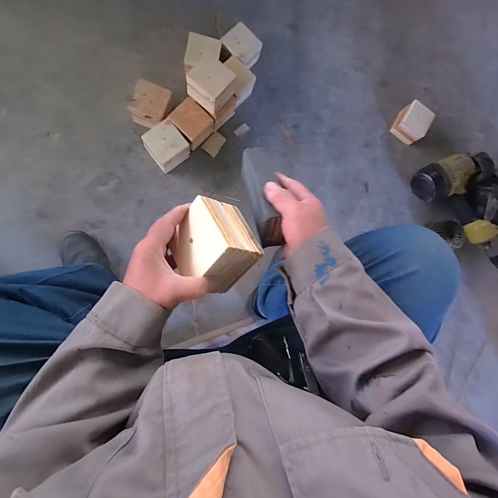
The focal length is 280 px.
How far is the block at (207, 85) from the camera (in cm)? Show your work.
Edges: (192, 68), (229, 99)
Physical span ≈ 12.8 cm
Span in pixels = √((229 − 192)² + (99 − 68)²) = 48 px
Depth = focal length × physical span / span in pixels = 280 × 12.8 / 48 = 74.7 cm
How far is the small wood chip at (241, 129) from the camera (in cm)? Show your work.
Edges: (236, 135), (248, 125)
Physical span ≈ 4.9 cm
Span in pixels = √((248 − 236)² + (135 − 125)²) = 16 px
Depth = focal length × physical span / span in pixels = 280 × 4.9 / 16 = 85.8 cm
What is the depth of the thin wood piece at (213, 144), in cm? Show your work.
Edges: (221, 135), (207, 153)
Physical span ≈ 7.2 cm
Span in pixels = √((221 − 207)² + (153 − 135)²) = 23 px
Depth = focal length × physical span / span in pixels = 280 × 7.2 / 23 = 87.7 cm
